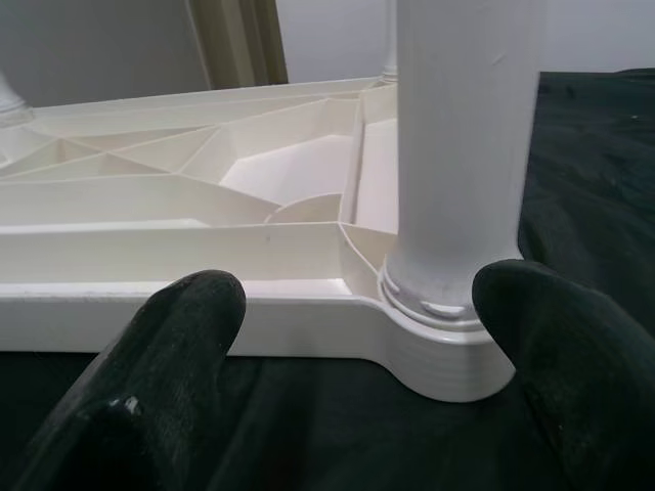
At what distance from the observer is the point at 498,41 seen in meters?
0.09

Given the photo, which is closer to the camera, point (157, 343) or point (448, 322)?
point (157, 343)

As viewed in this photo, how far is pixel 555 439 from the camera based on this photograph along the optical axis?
2.83 inches

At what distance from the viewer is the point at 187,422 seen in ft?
0.21

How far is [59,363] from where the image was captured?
162 mm

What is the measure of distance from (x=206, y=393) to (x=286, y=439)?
0.07 meters

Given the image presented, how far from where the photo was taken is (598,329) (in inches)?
2.57

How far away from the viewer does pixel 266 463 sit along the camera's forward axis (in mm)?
128

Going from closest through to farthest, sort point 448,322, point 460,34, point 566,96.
point 460,34
point 448,322
point 566,96

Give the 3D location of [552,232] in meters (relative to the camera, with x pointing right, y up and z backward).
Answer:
(0.123, 0.004, -0.225)

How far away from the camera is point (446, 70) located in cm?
9.3

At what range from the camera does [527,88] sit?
9.7cm

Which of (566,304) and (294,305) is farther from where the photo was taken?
(294,305)

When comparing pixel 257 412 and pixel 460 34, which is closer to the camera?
pixel 460 34

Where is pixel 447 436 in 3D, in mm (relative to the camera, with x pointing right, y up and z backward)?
(37, -61, -128)

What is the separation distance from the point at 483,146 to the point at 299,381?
103 millimetres

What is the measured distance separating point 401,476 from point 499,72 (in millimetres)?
111

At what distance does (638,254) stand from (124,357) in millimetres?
229

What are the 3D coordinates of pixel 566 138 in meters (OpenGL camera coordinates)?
(0.206, 0.088, -0.355)

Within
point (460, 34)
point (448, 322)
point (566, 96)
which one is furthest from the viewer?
point (566, 96)

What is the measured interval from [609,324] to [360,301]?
0.08 meters

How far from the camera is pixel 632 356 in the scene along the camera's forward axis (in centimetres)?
6.0
